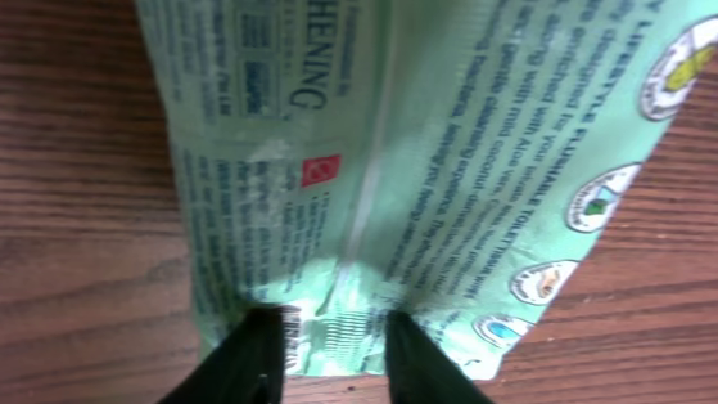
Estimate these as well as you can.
the move, not forward, that aims the claw at the green packet in cm?

It needs 1.6 cm right and 5.5 cm up.

